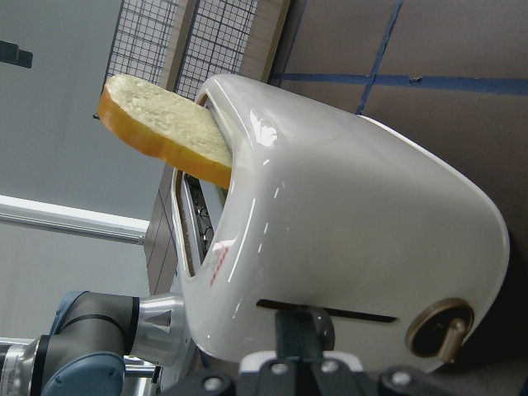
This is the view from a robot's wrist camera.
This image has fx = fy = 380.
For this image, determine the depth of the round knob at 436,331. The depth is 19.7 cm.
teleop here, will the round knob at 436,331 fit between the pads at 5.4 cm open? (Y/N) Y
